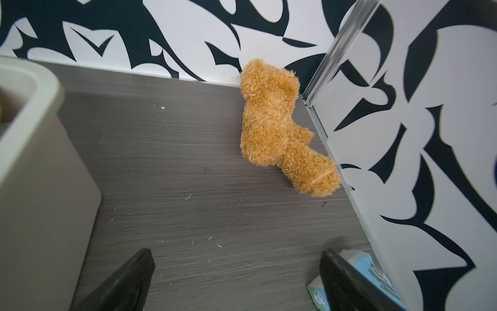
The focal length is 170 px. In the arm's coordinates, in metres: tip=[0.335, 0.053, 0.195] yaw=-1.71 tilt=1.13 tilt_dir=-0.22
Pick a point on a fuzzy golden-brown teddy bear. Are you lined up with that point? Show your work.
Fuzzy golden-brown teddy bear: pixel (268, 121)
Where the gripper would land if lowered straight down: (217, 283)
Error right in the picture ≈ 0.039 m
Error up in the picture ≈ 0.147 m
Picture right, in the arm's axes = (cos(yaw), sin(yaw)) = (cos(-1.71), sin(-1.71)) = (-0.139, -0.990)
Picture up, in the arm's axes = (-sin(yaw), cos(yaw)) = (0.990, -0.139)
Move = error right · picture right + error up · picture up = 0.039 · (-0.139, -0.990) + 0.147 · (0.990, -0.139) = (0.140, -0.059) m
Target = tip + move = (0.335, 0.053) + (0.140, -0.059) = (0.475, -0.006) m
Length of the move = √(0.140² + (-0.059)²) = 0.152 m
Lined up (within 0.02 m)? 0.152 ≥ 0.02, so no
